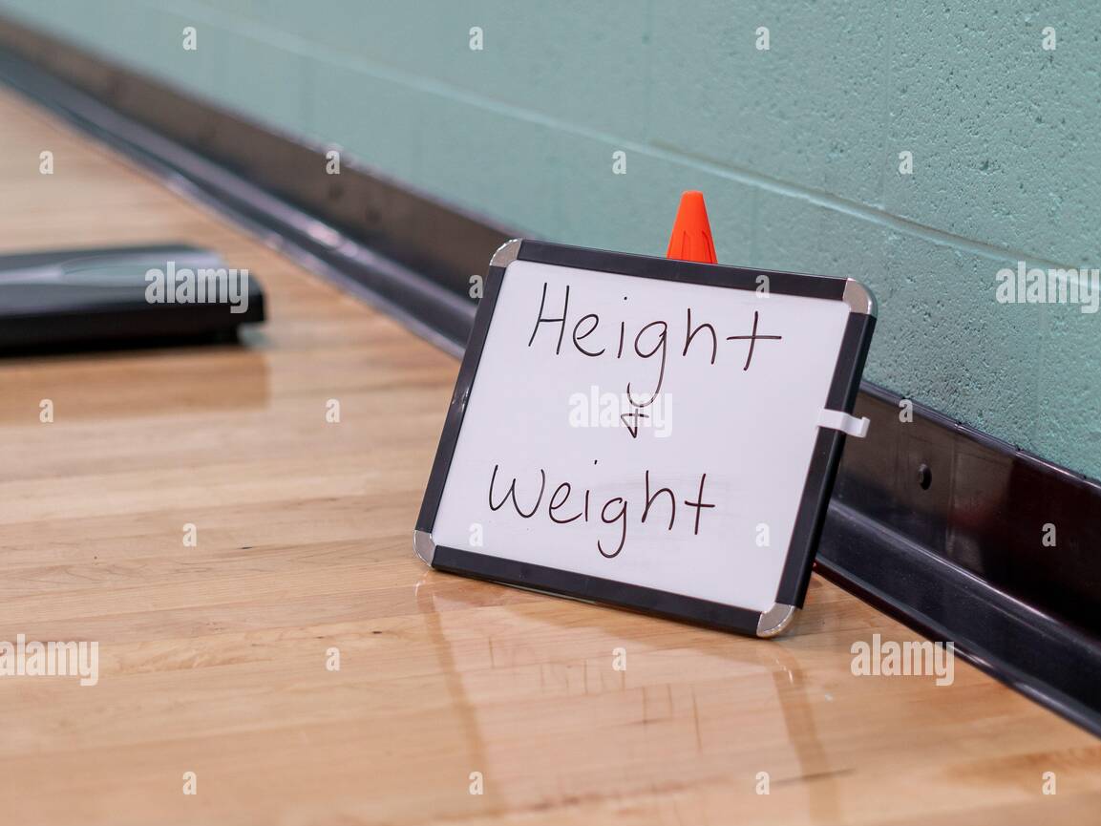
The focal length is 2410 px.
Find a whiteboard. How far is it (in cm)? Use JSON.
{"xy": [642, 431], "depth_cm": 181.7}
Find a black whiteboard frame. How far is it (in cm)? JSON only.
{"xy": [631, 590], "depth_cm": 177.7}
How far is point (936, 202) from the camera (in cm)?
190.8
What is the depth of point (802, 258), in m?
2.095
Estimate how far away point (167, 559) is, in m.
1.902
